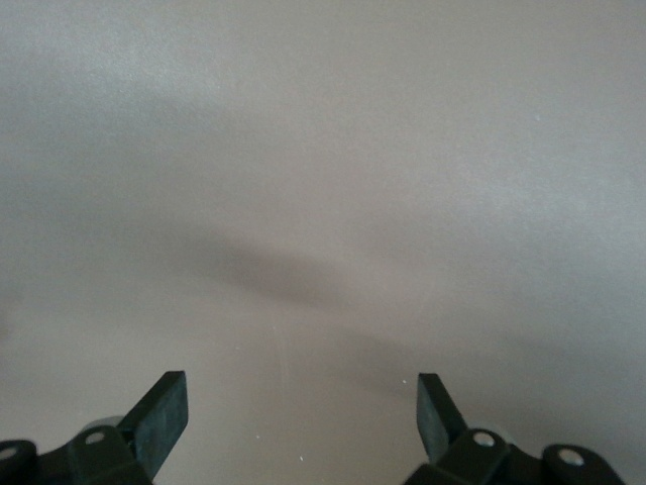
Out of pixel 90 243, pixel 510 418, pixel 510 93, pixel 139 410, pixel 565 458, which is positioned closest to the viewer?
pixel 565 458

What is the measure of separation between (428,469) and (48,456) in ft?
0.324

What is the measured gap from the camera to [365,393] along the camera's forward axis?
0.887 feet

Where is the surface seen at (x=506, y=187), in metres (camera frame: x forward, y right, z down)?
(0.237, 0.110, -0.036)

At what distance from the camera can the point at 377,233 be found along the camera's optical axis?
24.6 cm

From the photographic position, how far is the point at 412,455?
11.05 inches

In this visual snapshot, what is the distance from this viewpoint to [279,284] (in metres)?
0.254

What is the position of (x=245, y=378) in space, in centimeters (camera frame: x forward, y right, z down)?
(27.0, -5.6, 9.1)

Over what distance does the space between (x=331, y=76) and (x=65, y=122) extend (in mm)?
164

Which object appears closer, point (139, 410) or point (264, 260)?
point (139, 410)

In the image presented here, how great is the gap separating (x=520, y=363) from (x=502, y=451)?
0.186 m

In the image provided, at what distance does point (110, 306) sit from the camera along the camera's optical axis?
10.28 inches

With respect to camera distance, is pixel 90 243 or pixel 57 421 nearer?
pixel 90 243

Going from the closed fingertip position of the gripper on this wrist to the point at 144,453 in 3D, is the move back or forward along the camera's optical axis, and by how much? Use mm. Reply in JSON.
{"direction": "back", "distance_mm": 49}

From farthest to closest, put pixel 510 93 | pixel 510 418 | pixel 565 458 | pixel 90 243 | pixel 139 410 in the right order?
pixel 510 418, pixel 90 243, pixel 510 93, pixel 139 410, pixel 565 458

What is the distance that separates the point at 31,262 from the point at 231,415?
16.9 cm

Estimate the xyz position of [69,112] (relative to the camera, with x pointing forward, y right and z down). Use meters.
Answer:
(0.234, -0.155, -0.081)

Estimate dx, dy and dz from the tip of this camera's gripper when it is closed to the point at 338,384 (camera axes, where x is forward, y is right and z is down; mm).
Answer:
(105, 19, 33)

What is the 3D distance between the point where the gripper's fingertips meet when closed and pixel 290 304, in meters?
0.097

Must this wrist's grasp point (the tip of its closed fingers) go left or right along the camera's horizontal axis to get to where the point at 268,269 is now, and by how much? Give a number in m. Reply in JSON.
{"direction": "left", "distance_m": 0.027}

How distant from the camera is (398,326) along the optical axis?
0.259 meters

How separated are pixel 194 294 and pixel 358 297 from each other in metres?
0.108

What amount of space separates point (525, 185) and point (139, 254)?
9.69 inches

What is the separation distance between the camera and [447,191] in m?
0.239

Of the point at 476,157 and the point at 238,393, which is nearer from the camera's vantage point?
the point at 476,157

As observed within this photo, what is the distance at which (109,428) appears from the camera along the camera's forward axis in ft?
0.357

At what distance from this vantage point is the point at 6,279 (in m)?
0.259
